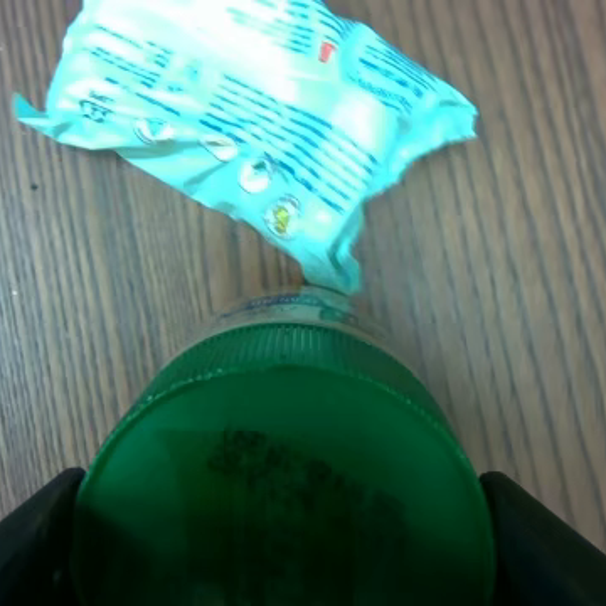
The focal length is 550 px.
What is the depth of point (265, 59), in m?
0.15
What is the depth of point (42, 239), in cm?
18.4
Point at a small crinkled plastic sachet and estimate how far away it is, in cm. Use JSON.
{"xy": [249, 95], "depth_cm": 15.6}
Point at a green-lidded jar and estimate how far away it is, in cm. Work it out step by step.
Position in the image: (280, 490)
Edges: (101, 447), (460, 447)
Apparent size = 460 - 101 = 359 px
Actual size ~ 4.9 cm
Distance from the camera = focal length * actual size / apparent size = 550 * 4.9 / 359 = 7.5 cm
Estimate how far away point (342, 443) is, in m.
0.07
